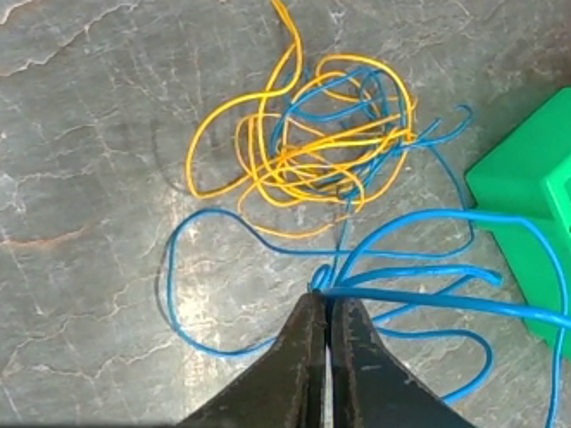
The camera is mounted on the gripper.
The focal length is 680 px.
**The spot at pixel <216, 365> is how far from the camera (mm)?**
About 347 mm

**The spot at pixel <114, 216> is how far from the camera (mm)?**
About 319 mm

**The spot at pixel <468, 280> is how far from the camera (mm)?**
About 413 mm

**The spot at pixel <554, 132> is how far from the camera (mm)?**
About 374 mm

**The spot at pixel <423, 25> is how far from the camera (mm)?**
About 382 mm

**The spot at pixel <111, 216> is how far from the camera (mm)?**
About 318 mm

